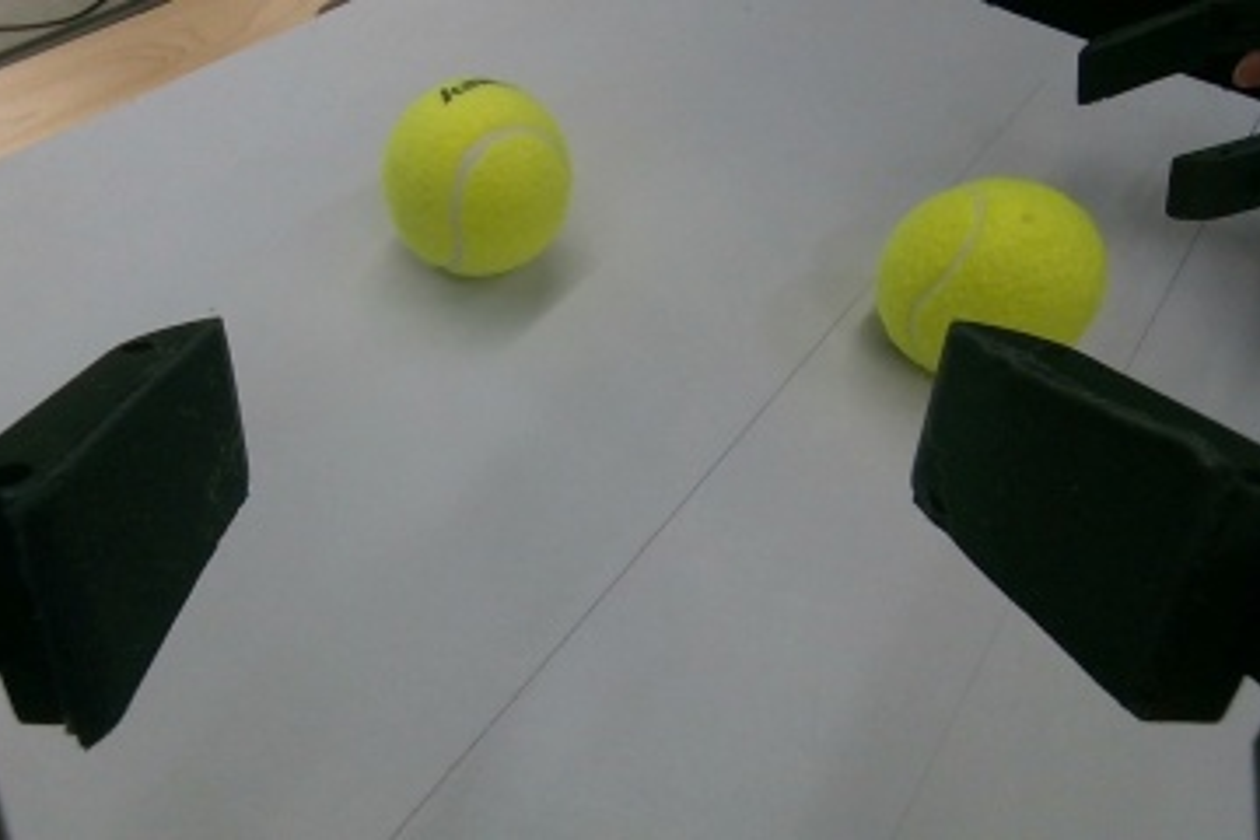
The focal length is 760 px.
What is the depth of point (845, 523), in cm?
23.6
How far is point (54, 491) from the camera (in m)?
0.06
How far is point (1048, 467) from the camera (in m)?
0.08
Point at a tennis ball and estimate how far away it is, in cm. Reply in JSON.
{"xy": [477, 169], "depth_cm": 23.9}
